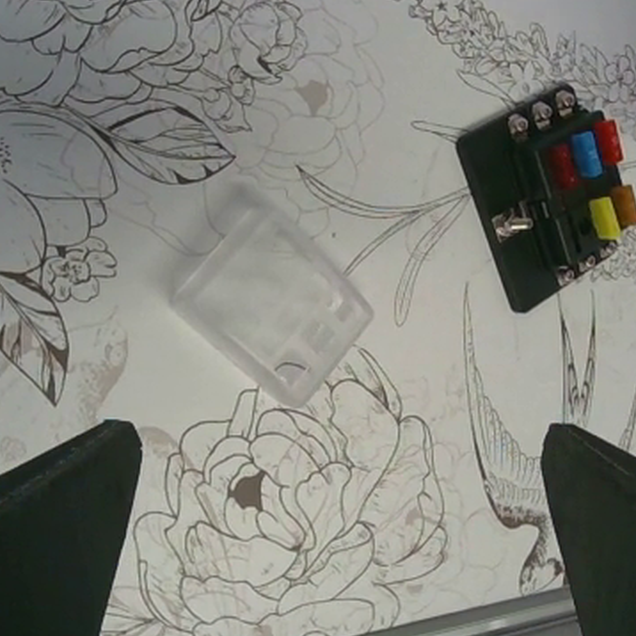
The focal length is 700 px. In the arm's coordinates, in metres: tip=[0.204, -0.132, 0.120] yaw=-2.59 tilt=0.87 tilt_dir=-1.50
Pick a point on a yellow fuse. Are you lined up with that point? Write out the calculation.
Yellow fuse: pixel (604, 221)
Spot straight below the gripper: (174, 366)
Gap right in the image ≈ 0.187 m
Gap up in the image ≈ 0.055 m
Image right, in the arm's axes = (cos(yaw), sin(yaw)) = (cos(-2.59), sin(-2.59)) = (-0.852, -0.524)
Image up, in the arm's axes = (-sin(yaw), cos(yaw)) = (0.524, -0.852)
Move = gap right * image right + gap up * image up = 0.187 * (-0.852, -0.524) + 0.055 * (0.524, -0.852) = (-0.131, -0.145) m
New position = tip + move = (0.204, -0.132) + (-0.131, -0.145) = (0.073, -0.277) m
Distance to move = sqrt((-0.131)^2 + (-0.145)^2) = 0.195 m
Lined up (within 0.02 m)? 0.195 >= 0.02, so no
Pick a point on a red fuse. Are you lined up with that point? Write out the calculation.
Red fuse: pixel (604, 128)
Spot straight below the gripper: (174, 366)
Gap right in the image ≈ 0.185 m
Gap up in the image ≈ 0.095 m
Image right, in the arm's axes = (cos(yaw), sin(yaw)) = (cos(-2.59), sin(-2.59)) = (-0.852, -0.524)
Image up, in the arm's axes = (-sin(yaw), cos(yaw)) = (0.524, -0.852)
Move = gap right * image right + gap up * image up = 0.185 * (-0.852, -0.524) + 0.095 * (0.524, -0.852) = (-0.108, -0.178) m
New position = tip + move = (0.204, -0.132) + (-0.108, -0.178) = (0.096, -0.310) m
Distance to move = sqrt((-0.108)^2 + (-0.178)^2) = 0.208 m
Lined up (within 0.02 m)? 0.208 >= 0.02, so no
